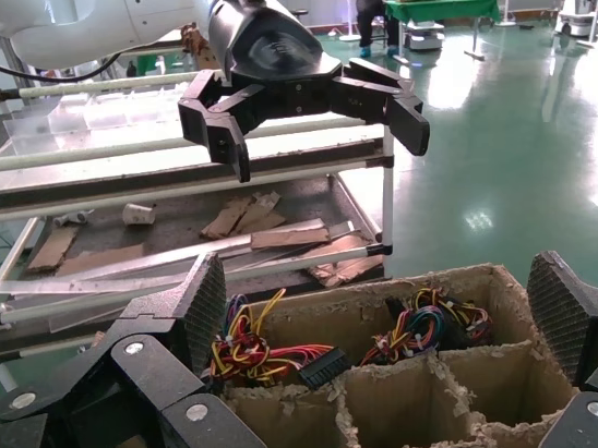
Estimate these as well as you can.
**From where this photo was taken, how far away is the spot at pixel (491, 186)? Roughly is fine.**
275 centimetres.

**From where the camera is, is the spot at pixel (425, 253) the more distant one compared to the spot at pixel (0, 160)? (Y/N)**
Y.

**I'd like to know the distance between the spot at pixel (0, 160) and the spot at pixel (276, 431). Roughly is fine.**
93 centimetres.

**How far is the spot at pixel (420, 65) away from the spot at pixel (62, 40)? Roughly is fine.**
511 centimetres.

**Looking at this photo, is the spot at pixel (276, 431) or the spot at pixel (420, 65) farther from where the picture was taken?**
The spot at pixel (420, 65).

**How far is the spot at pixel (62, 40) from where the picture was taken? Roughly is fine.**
55 centimetres.

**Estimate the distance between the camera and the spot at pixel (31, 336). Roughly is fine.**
131 centimetres.

